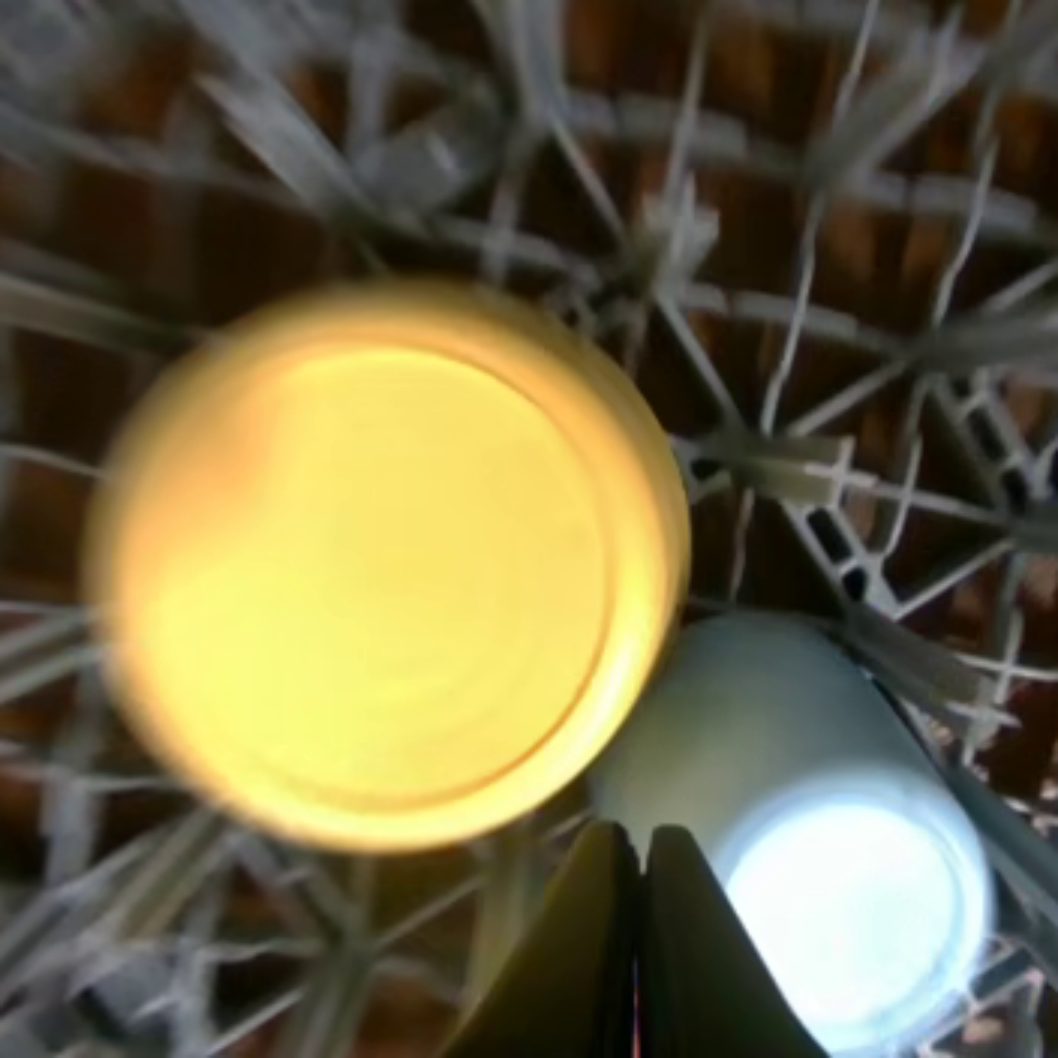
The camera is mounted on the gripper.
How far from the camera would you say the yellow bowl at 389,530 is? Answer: 170 millimeters
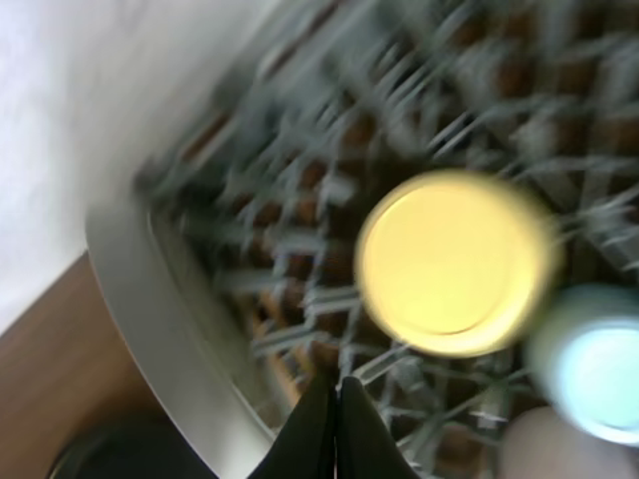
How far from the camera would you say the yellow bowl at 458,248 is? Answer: 237 millimeters
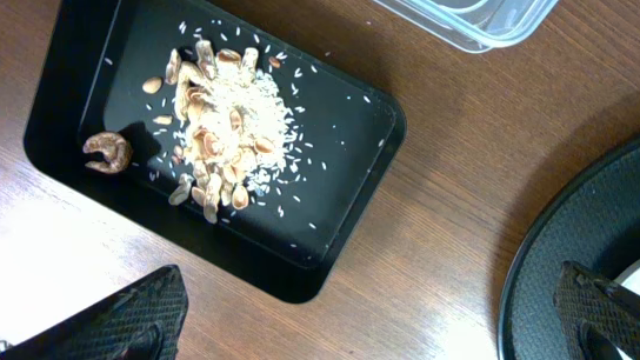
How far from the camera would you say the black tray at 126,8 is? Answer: 308 millimeters
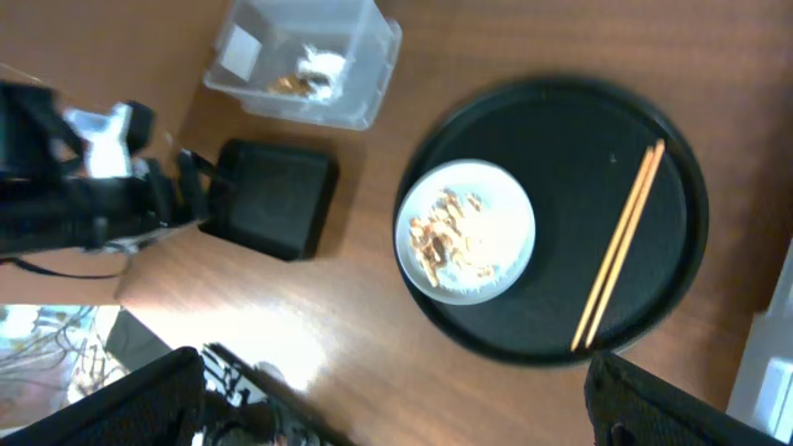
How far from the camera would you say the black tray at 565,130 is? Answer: 507 millimeters
